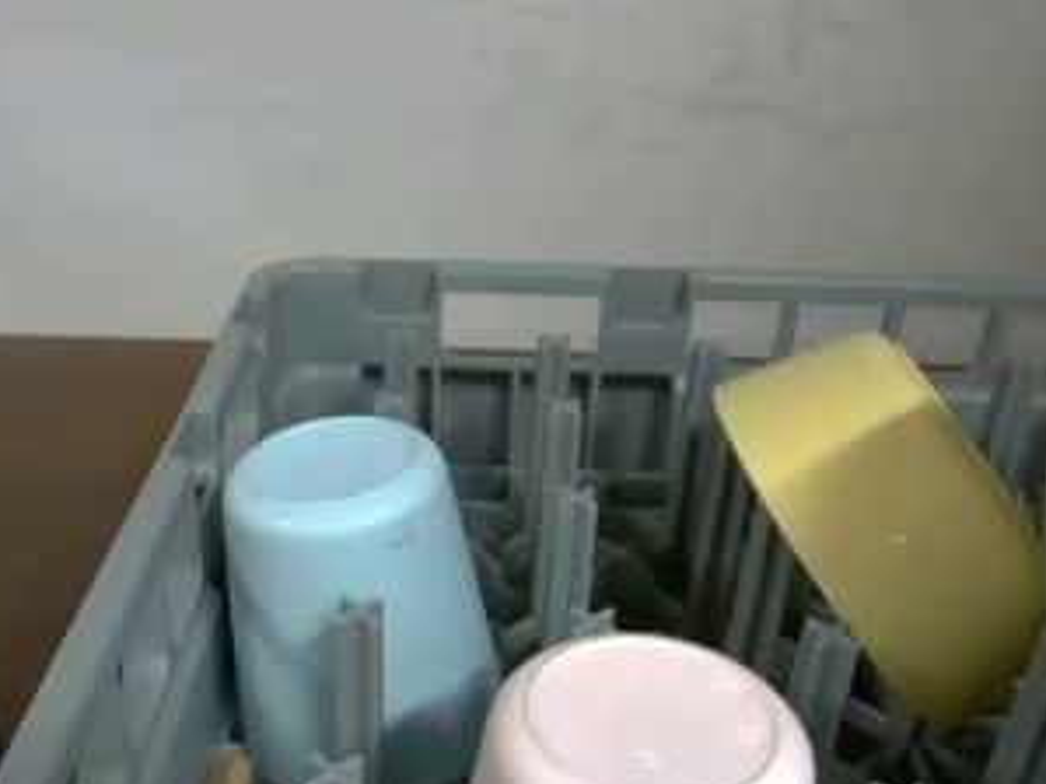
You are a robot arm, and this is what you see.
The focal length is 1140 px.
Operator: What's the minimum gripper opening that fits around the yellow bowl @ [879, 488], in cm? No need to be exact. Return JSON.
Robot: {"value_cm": 5}
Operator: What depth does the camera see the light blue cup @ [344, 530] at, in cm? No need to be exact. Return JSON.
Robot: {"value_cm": 27}
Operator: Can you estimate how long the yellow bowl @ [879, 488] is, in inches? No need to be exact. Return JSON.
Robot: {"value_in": 4}
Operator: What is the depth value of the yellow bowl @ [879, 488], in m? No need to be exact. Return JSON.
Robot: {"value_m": 0.28}
